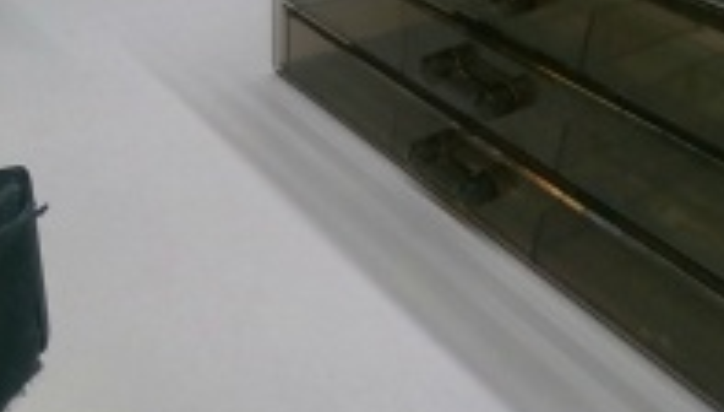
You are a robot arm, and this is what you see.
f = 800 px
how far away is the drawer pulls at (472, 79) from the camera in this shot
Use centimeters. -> That's 25.3cm.
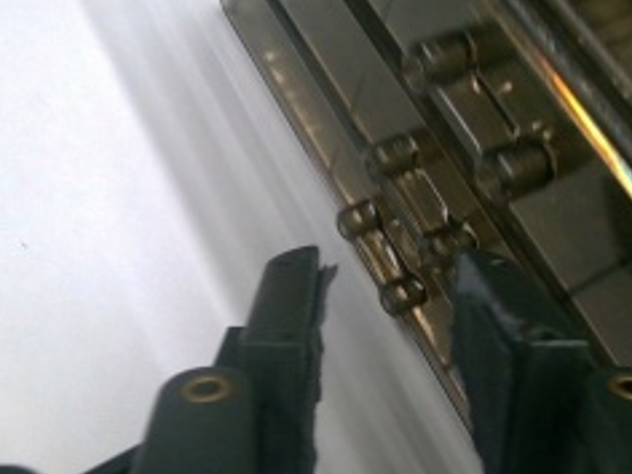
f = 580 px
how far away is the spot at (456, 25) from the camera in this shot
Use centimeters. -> That's 11.1cm.
